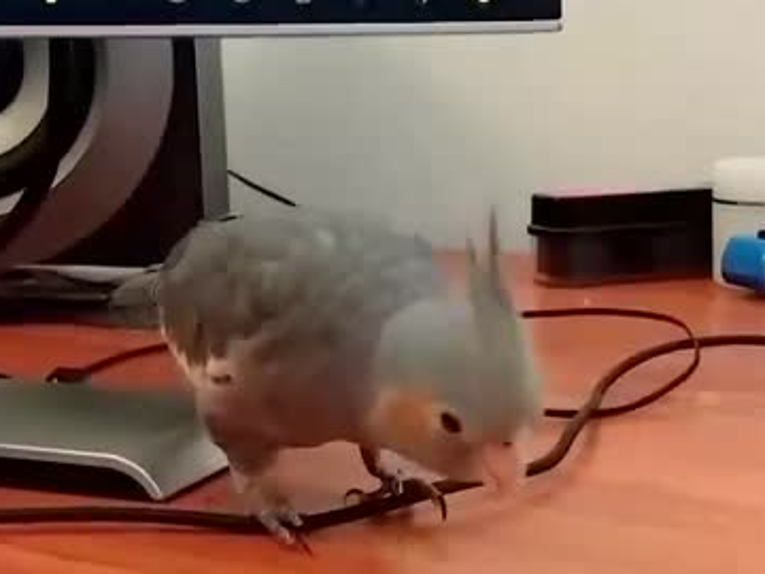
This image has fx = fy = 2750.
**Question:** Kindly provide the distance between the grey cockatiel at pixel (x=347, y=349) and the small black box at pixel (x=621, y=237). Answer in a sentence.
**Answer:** Measured point to point, the grey cockatiel at pixel (x=347, y=349) and the small black box at pixel (x=621, y=237) are 624 mm apart.

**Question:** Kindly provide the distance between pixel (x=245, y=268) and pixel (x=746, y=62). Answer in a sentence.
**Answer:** Measured point to point, pixel (x=245, y=268) and pixel (x=746, y=62) are 703 mm apart.

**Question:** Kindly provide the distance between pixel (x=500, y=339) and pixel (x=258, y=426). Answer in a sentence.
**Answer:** Measured point to point, pixel (x=500, y=339) and pixel (x=258, y=426) are 138 mm apart.

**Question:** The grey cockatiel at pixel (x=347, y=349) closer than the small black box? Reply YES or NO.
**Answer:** YES

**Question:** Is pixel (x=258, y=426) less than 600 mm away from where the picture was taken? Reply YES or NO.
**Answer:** NO

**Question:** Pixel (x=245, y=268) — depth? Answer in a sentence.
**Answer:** As far as I can tell, pixel (x=245, y=268) is 1162 mm from the camera.

